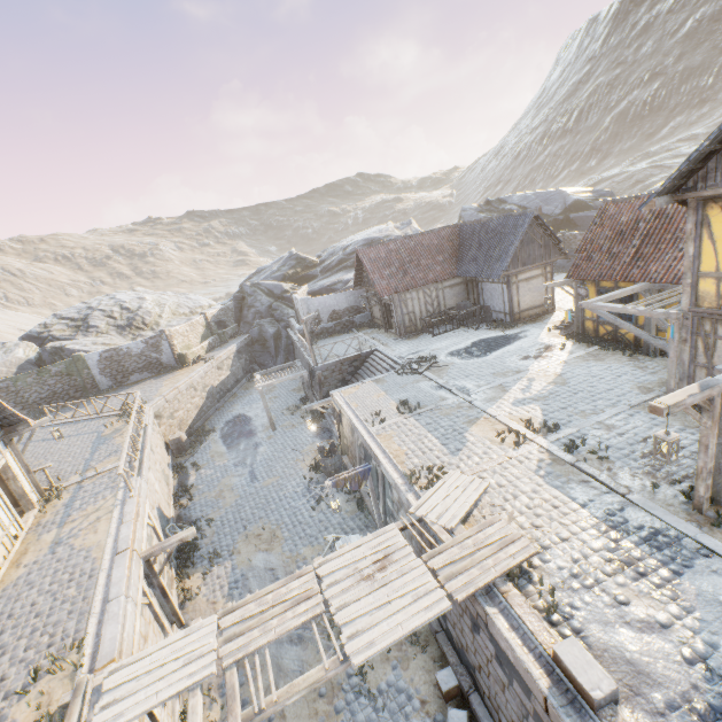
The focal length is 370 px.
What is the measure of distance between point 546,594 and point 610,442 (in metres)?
5.33

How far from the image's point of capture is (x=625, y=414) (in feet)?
37.0

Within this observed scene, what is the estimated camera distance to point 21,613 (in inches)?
356

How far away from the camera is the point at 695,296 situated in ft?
32.1

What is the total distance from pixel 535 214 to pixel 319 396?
15775 mm

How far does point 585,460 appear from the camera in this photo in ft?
31.9

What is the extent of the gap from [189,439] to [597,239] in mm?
25425

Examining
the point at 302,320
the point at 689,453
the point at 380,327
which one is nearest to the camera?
the point at 689,453

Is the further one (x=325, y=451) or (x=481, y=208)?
(x=481, y=208)

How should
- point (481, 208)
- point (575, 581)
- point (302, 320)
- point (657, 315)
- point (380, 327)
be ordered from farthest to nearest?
point (481, 208)
point (380, 327)
point (302, 320)
point (657, 315)
point (575, 581)

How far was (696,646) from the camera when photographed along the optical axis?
5573 millimetres

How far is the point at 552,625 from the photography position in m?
6.27

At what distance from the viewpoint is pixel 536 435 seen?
11.2 metres

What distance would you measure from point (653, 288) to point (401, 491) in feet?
39.0

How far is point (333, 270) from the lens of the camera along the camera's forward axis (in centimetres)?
4159

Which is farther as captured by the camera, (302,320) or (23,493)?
(302,320)

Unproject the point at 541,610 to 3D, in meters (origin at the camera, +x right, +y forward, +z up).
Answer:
(3.19, 6.53, -4.42)

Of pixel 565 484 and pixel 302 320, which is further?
pixel 302 320

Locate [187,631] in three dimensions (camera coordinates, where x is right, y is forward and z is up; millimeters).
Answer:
(-3457, 7292, -5393)

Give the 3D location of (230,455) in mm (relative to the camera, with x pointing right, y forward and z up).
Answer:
(-7555, 21126, -5418)

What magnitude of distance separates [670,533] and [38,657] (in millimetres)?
13396

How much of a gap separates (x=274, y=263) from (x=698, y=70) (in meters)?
92.1

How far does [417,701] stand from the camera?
8.39 metres
